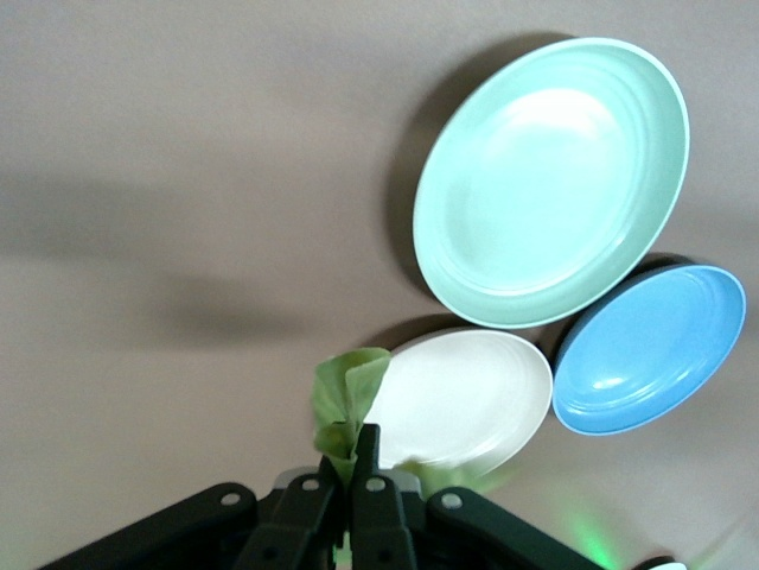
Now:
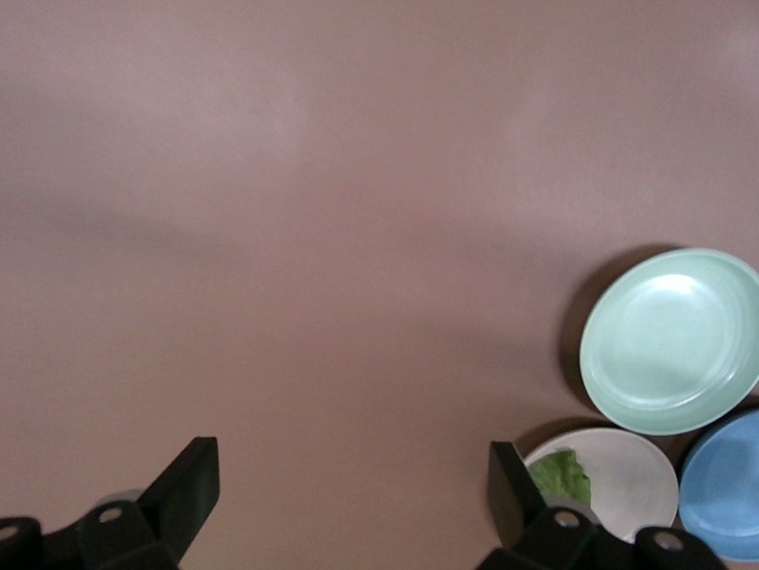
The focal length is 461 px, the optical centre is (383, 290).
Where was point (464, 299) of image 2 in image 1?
[202, 162]
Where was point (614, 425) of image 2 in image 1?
[470, 324]
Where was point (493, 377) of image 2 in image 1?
[287, 281]
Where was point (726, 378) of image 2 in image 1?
[616, 239]
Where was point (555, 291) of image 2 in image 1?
[363, 132]
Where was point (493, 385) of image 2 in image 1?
[290, 293]
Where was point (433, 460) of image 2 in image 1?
[225, 404]
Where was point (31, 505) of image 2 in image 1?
out of view
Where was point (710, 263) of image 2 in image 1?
[608, 61]
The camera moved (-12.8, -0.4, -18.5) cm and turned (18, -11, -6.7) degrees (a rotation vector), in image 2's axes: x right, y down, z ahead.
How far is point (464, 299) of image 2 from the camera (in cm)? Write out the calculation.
Same point in image 1: (202, 162)
Lens distortion: small
With the camera's turn undone = (202, 162) rotated by (-18, 11, 6.7) degrees = (310, 299)
Parallax in x = 310 - 464 = -154 px
Pixels from centre = 310 - 383 = -73 px
Depth = (focal length * move right - pixels from centre * move ahead) / parallax = (461 * (-12.8) - (-73) * (-18.5)) / (-154) = (-5900.8 - 1350.5) / (-154) = -7251.3 / (-154) = 47.1 cm
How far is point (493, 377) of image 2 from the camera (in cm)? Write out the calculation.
Same point in image 1: (287, 281)
Lens distortion: small
With the camera's turn undone = (287, 281) rotated by (-18, 11, 6.7) degrees = (368, 422)
Parallax in x = 368 - 493 = -125 px
Pixels from centre = 368 - 383 = -15 px
Depth = (focal length * move right - pixels from centre * move ahead) / parallax = (461 * (-12.8) - (-15) * (-18.5)) / (-125) = (-5900.8 - 277.5) / (-125) = -6178.3 / (-125) = 49.4 cm
